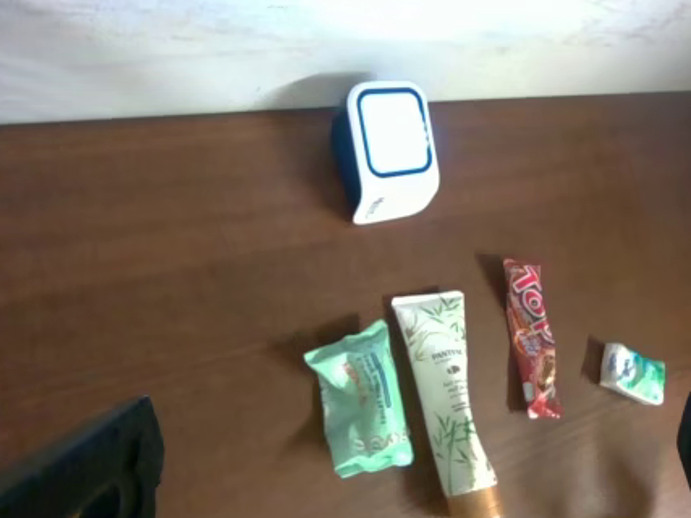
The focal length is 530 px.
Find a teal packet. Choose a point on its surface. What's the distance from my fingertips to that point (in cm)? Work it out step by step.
Where the fingertips would meet: pixel (418, 422), depth ≈ 9.5 cm
Teal packet: pixel (351, 363), depth ≈ 45.8 cm
Ahead = object depth − fingertip depth = 45.8 − 9.5 = 36.3 cm
Right of the fingertips ≈ -6.2 cm
Down from the fingertips ≈ 7.7 cm
Distance = √(ahead² + right² + down²) = √(36.3² + (-6.2)² + 7.7²) = 37.6 cm
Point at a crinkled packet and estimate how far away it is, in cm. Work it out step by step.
Location: (525, 301)
Edges: (517, 262), (547, 416)
Apparent size = √((547 − 517)² + (416 − 262)²) = 157 px
Actual size ≈ 16.6 cm
Distance = focal length × actual size / apparent size = 530 × 16.6 / 157 = 56.0 cm
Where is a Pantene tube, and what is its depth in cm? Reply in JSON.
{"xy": [431, 314], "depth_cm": 52.6}
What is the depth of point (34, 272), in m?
0.410
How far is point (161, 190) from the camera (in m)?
0.474
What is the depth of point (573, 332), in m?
0.624
